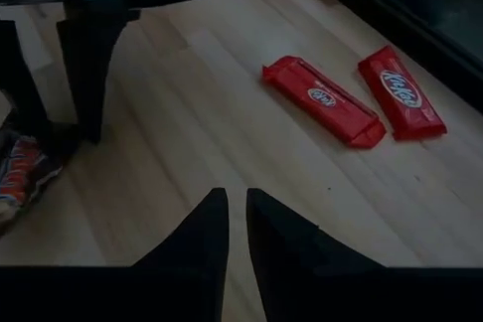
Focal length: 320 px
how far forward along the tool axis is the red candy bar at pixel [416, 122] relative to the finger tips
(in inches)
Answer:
About 4.4 inches.
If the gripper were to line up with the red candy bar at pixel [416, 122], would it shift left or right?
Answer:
Right, no doubt.
